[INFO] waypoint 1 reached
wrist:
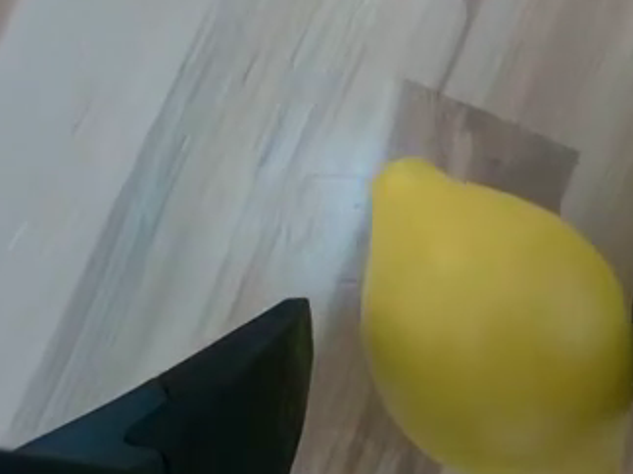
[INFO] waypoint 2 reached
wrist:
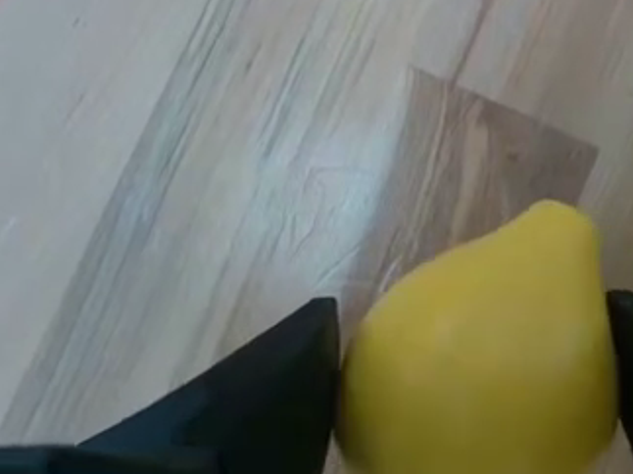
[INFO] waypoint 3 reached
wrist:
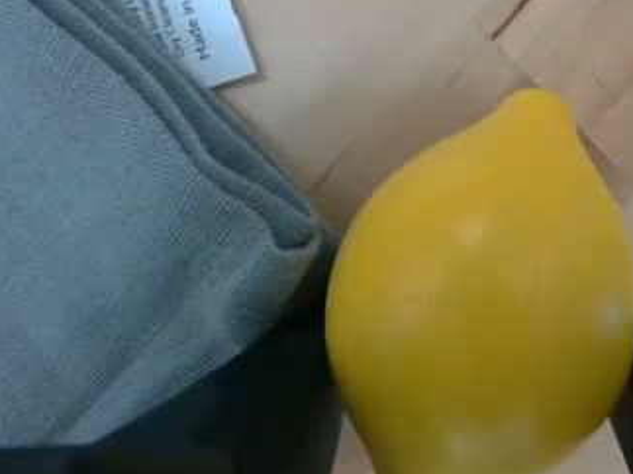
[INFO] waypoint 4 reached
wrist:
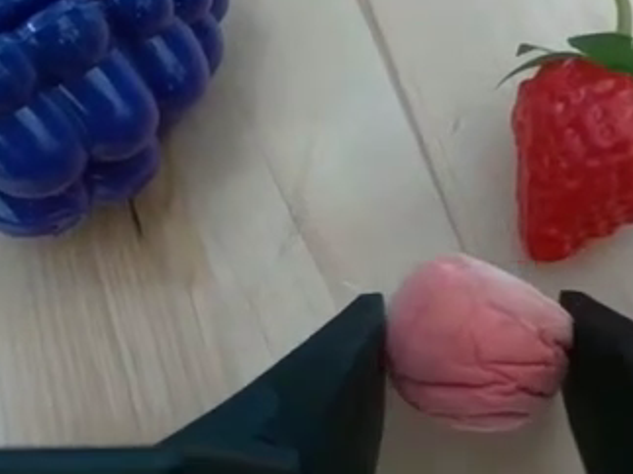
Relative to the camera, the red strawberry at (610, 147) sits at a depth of 89 millimetres.
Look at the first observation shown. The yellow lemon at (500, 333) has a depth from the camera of 93 millimetres.
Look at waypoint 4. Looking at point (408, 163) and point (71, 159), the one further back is point (408, 163).
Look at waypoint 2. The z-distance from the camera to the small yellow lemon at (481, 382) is 88 millimetres.
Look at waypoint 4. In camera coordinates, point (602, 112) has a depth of 90 millimetres.
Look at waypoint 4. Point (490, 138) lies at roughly 119 millimetres from the camera.
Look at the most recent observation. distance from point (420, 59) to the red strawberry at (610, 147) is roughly 49 millimetres
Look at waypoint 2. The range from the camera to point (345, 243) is 130 millimetres.
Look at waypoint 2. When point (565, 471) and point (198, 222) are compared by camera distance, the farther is point (198, 222).
